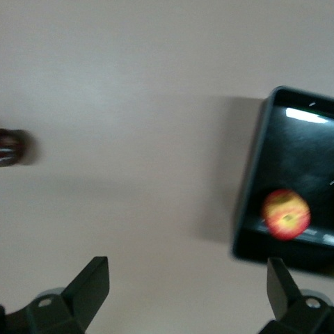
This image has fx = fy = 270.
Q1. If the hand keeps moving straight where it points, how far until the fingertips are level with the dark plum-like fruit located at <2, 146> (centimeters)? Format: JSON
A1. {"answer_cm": 24.9}

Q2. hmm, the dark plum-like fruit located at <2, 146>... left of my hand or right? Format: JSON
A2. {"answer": "left"}

